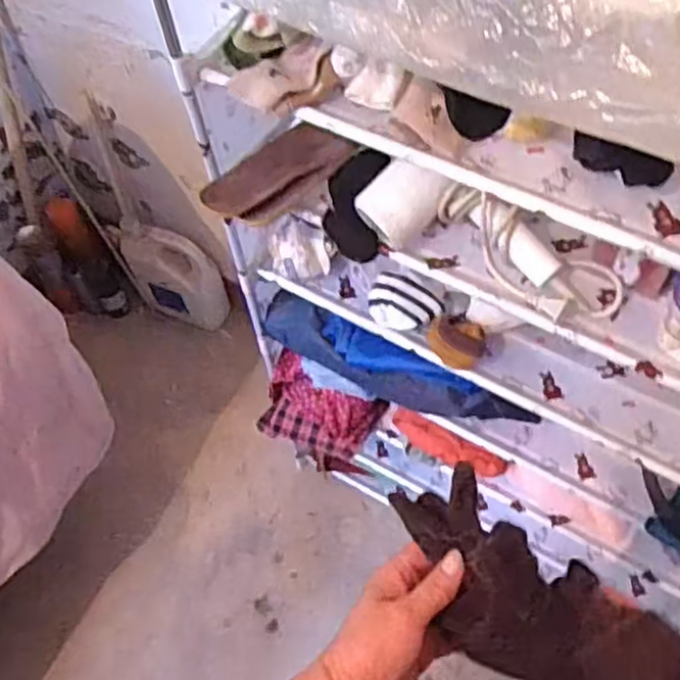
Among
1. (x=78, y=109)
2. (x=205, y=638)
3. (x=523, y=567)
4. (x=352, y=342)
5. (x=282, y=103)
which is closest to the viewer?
(x=523, y=567)

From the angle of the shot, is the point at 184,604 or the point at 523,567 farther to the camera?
the point at 184,604

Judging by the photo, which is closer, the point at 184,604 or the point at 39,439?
the point at 39,439

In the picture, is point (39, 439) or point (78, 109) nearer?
point (39, 439)

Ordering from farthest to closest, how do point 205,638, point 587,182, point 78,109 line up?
point 78,109, point 205,638, point 587,182

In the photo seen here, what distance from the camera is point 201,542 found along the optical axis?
57.08 inches

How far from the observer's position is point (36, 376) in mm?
1025

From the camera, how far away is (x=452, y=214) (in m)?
0.73

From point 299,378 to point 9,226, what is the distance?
0.88 meters

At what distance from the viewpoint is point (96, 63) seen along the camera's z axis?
4.372ft

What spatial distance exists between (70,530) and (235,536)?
31.5 cm

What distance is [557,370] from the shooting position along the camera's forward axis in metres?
0.86

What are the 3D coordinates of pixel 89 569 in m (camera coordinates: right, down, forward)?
(-0.495, 0.453, 1.408)

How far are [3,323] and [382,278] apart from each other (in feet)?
1.67

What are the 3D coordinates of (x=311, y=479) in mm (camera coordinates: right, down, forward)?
(-60, 300, 1538)

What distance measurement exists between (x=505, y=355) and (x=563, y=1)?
50.9cm

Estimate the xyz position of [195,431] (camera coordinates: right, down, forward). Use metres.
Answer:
(-0.356, 0.225, 1.757)

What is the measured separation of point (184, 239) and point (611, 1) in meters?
1.25

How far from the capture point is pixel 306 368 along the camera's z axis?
3.589 feet

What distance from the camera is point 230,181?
79.9 cm

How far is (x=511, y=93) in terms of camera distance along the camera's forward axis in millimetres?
446

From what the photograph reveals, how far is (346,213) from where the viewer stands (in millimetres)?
779

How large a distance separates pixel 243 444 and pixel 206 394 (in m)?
0.30
